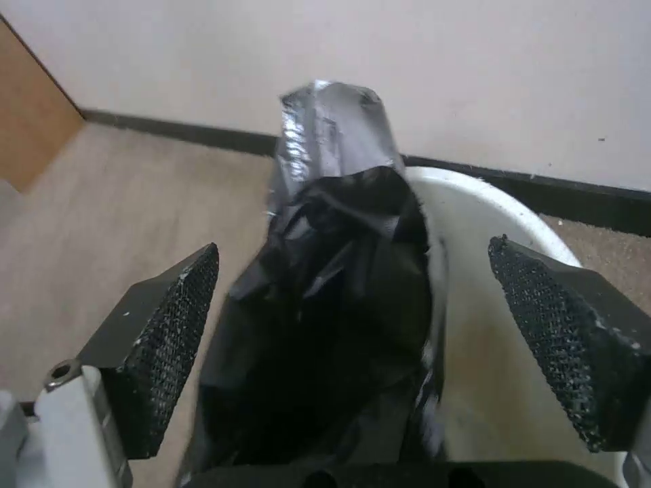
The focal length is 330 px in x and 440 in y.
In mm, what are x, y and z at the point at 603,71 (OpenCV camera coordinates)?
(312, -147, 364)

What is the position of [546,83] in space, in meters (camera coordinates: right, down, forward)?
(0.274, -0.151, 0.402)

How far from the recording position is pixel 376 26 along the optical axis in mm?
467

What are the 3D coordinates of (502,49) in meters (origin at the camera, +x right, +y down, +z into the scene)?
(0.220, -0.182, 0.403)

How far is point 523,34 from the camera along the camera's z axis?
381 mm

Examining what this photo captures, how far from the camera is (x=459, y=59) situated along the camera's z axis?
438mm

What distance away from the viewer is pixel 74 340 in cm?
73.9

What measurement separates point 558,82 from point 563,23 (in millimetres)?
57

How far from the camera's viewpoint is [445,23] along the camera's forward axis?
0.417 metres

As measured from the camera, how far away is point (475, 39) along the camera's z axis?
0.410m

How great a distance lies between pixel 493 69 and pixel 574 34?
8.7 cm

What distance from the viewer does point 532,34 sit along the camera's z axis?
0.376 metres

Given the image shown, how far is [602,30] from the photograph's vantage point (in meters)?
0.341

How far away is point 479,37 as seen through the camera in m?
0.407
